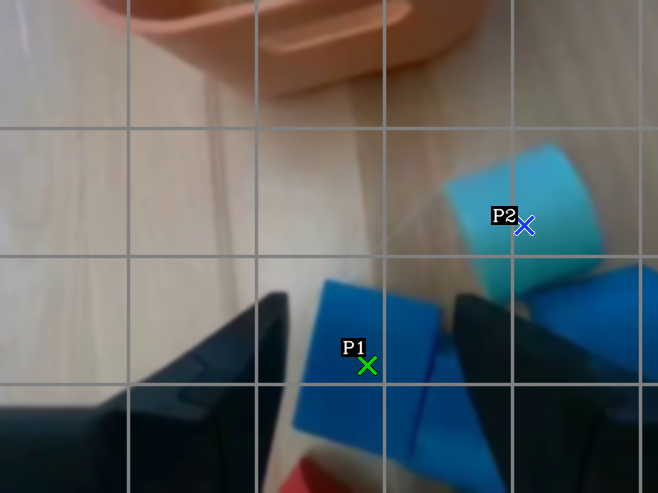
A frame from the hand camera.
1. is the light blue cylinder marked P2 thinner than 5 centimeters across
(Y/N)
Y
